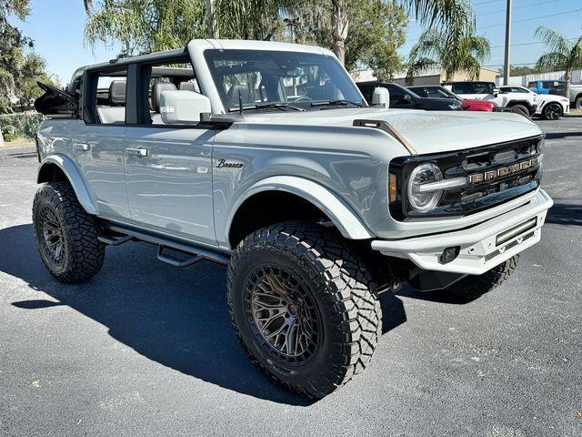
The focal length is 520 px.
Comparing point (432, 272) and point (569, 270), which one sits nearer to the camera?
point (432, 272)

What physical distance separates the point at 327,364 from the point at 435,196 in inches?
40.0

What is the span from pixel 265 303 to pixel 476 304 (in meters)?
1.87

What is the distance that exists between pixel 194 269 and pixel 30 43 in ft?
91.5

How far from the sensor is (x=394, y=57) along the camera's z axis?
40.6m

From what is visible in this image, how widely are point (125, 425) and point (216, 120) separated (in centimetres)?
178

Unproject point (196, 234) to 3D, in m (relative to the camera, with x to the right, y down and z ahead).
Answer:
(-0.64, 0.11, 3.54)

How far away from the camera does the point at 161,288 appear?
4613mm

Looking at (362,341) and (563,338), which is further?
(563,338)

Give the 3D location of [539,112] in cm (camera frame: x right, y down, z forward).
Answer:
(1107, -471, 2308)

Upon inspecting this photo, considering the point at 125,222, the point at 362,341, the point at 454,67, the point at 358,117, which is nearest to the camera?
the point at 362,341

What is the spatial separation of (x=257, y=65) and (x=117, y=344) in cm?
218

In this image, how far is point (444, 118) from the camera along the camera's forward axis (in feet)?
10.1

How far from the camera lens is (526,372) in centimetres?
300

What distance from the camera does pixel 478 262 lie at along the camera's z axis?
2.64m

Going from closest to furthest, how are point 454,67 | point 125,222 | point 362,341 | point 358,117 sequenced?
point 362,341
point 358,117
point 125,222
point 454,67

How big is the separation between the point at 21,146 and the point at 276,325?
2125 cm

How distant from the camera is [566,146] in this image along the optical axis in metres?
13.2

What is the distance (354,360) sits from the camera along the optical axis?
2.63 meters

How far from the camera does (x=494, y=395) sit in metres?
2.80

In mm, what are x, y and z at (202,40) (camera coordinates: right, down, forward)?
(-616, -1236, 3605)

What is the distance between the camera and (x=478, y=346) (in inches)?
132
